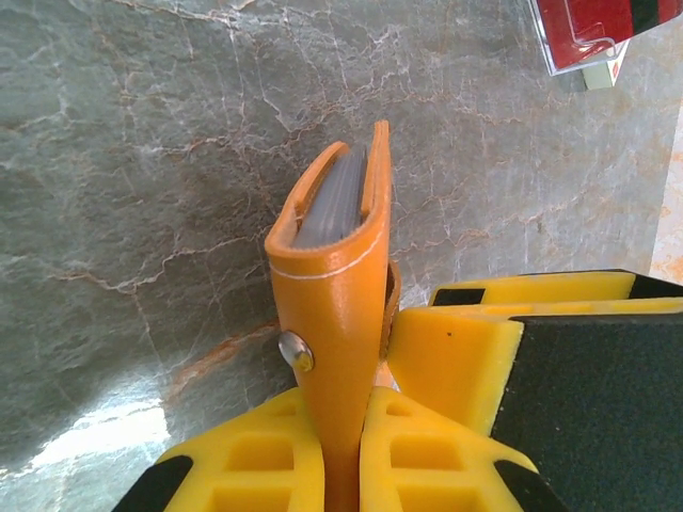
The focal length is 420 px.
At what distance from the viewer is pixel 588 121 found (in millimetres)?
288

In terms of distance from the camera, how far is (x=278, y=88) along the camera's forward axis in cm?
11.8

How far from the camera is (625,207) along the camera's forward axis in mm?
390

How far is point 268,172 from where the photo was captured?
12.0cm

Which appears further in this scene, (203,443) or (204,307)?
(204,307)

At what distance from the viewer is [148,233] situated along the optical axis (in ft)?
0.326

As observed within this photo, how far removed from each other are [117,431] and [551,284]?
0.423 ft

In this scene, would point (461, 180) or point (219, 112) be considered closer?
point (219, 112)

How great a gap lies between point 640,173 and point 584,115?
183 millimetres

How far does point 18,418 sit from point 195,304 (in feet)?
0.142

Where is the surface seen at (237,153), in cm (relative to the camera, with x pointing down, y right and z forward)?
(-2.8, -2.6, 11.2)

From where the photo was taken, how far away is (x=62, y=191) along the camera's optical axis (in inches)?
3.40

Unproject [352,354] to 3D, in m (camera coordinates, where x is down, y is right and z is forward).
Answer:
(0.015, 0.002, 0.064)

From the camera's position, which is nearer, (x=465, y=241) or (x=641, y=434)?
(x=641, y=434)

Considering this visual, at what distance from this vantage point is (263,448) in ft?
0.231

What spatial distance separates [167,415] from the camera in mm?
109

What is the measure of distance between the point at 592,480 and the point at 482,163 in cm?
15.7

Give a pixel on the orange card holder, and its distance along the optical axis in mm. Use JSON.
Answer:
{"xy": [333, 283], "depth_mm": 59}
